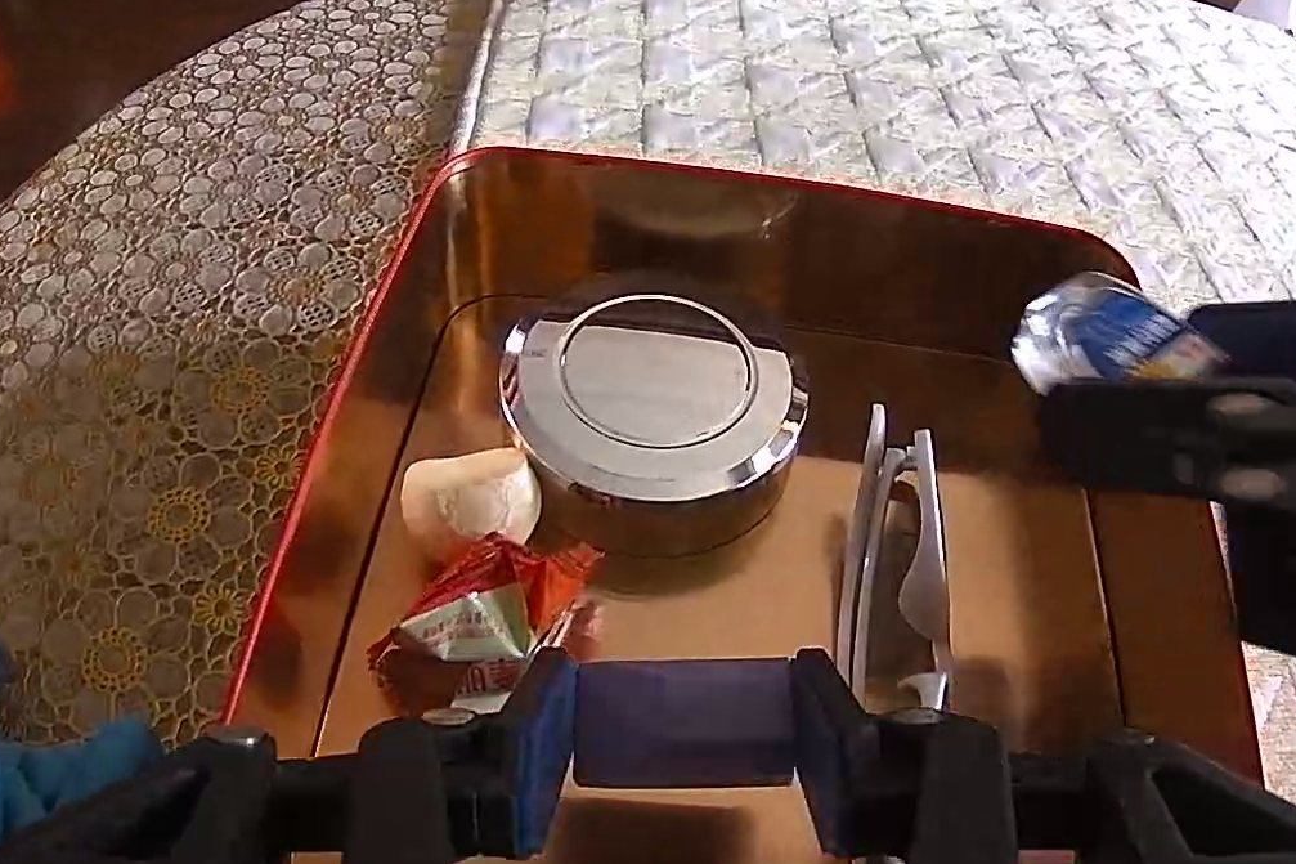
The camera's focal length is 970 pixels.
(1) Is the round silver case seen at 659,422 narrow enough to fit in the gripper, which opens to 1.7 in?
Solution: No.
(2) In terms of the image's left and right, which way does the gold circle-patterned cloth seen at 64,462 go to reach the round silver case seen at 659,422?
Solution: Right.
